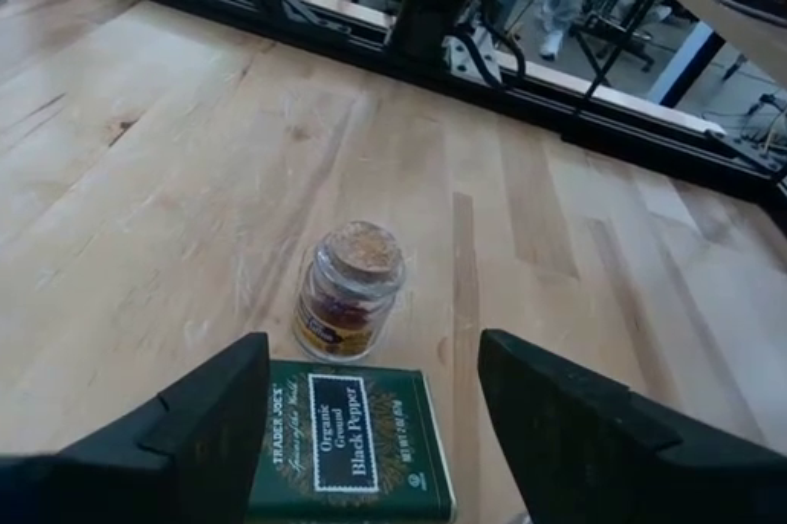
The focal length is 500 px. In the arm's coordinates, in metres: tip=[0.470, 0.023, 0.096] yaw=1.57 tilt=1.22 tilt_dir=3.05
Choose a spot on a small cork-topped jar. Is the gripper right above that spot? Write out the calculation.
Small cork-topped jar: pixel (352, 291)
Going straight down, the gripper lands at: (306, 491)
Offset right in the picture ≈ 0.012 m
Offset up in the picture ≈ 0.072 m
Picture right, in the arm's axes = (cos(yaw), sin(yaw)) = (cos(1.57), sin(1.57)) = (0.001, 1.000)
Picture up, in the arm's axes = (-sin(yaw), cos(yaw)) = (-1.000, 0.001)
Move = offset right × picture right + offset up × picture up = 0.012 × (0.001, 1.000) + 0.072 × (-1.000, 0.001) = (-0.072, 0.012) m
Goal = tip + move = (0.470, 0.023) + (-0.072, 0.012) = (0.398, 0.035) m
Distance to move = √((-0.072)² + 0.012²) = 0.073 m
Lined up (within 0.02 m)? 0.073 ≥ 0.02, so no
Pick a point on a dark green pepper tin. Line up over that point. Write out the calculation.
Dark green pepper tin: pixel (352, 451)
Going straight down, the gripper lands at: (306, 491)
Offset right in the picture ≈ 0.015 m
Offset up in the picture ≈ 0.014 m
Picture right, in the arm's axes = (cos(yaw), sin(yaw)) = (cos(1.57), sin(1.57)) = (0.001, 1.000)
Picture up, in the arm's axes = (-sin(yaw), cos(yaw)) = (-1.000, 0.001)
Move = offset right × picture right + offset up × picture up = 0.015 × (0.001, 1.000) + 0.014 × (-1.000, 0.001) = (-0.014, 0.015) m
Goal = tip + move = (0.470, 0.023) + (-0.014, 0.015) = (0.456, 0.038) m
Distance to move = √((-0.014)² + 0.015²) = 0.021 m
Already lined up (within 0.02 m)? 0.021 ≥ 0.02, so no
